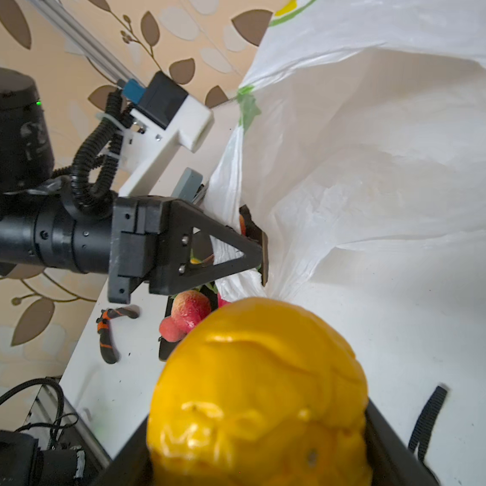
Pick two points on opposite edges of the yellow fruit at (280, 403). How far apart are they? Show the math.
Physical size ≈ 5.4 cm
Opposite edges: (151, 403), (367, 403)
Apparent size = 367 - 151 = 216 px
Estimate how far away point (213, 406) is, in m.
0.062
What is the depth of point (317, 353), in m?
0.074
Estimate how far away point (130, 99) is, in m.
0.199
